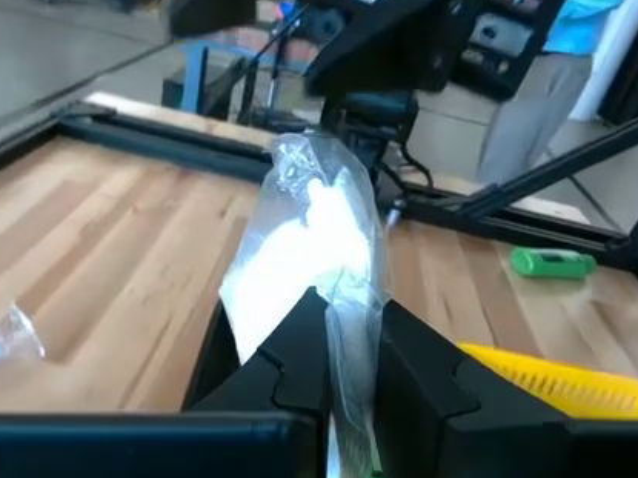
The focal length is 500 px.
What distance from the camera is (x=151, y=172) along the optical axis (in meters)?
0.556

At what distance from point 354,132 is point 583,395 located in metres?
0.355

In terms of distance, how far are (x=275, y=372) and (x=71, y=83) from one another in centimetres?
326.5

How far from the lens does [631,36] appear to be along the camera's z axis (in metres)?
3.944

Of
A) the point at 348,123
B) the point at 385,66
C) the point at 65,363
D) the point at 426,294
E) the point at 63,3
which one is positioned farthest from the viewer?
the point at 63,3

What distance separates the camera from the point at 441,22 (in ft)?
0.631

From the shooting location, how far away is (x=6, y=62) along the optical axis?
2.935 meters

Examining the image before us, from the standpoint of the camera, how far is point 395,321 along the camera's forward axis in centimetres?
8.9

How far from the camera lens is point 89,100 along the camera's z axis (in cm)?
68.1

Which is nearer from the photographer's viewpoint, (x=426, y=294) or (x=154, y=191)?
(x=426, y=294)

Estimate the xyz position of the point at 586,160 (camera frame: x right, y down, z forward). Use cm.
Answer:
(29.0, -8.5, 55.1)

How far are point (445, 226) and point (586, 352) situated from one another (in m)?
0.209

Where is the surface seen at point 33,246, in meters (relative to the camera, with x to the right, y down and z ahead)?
(-0.236, 0.006, 0.401)

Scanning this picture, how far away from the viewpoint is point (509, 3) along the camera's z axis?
7.60 inches

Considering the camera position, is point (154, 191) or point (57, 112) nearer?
point (154, 191)

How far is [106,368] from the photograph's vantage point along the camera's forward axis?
1.039 feet

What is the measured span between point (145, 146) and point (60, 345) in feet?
1.053

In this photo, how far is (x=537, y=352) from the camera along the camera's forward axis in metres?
0.436

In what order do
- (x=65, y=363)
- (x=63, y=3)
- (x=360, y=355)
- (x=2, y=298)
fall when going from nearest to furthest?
(x=360, y=355)
(x=65, y=363)
(x=2, y=298)
(x=63, y=3)

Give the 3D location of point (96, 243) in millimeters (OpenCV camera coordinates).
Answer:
(-193, 4, 424)

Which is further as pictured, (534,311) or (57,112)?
(57,112)

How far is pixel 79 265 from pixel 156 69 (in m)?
3.088

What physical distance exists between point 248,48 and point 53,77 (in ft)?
6.673
